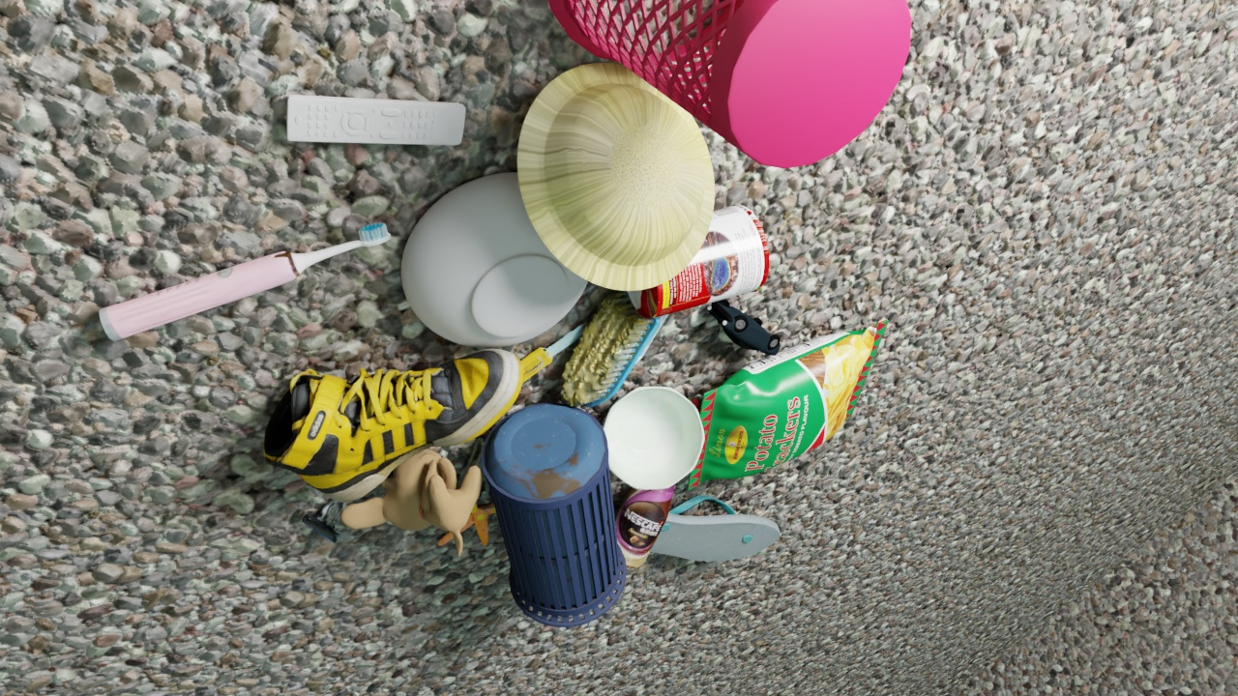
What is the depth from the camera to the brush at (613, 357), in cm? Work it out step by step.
Edges: (629, 300), (566, 403)
Physical size parallel to the image plane ≈ 12.5 cm
Size in the image = √((629 - 566)² + (403 - 300)²) = 121 px
Focal length ≈ 890 px
Depth = focal length × physical size / size in the image = 890 × 12.5 / 121 = 91.9 cm
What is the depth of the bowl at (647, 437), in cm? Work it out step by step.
Edges: (653, 386), (653, 489)
Physical size parallel to the image plane ≈ 11.7 cm
Size in the image = 489 - 386 = 103 px
Depth = focal length × physical size / size in the image = 890 × 11.7 / 103 = 101.1 cm
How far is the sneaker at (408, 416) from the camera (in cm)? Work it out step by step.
Edges: (264, 434), (511, 406)
Physical size parallel to the image plane ≈ 22.1 cm
Size in the image = √((511 - 264)² + (434 - 406)²) = 249 px
Depth = focal length × physical size / size in the image = 890 × 22.1 / 249 = 79.0 cm
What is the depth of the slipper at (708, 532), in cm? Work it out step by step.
Edges: (668, 518), (778, 539)
Physical size parallel to the image plane ≈ 15.4 cm
Size in the image = √((778 - 668)² + (539 - 518)²) = 112 px
Depth = focal length × physical size / size in the image = 890 × 15.4 / 112 = 122.4 cm
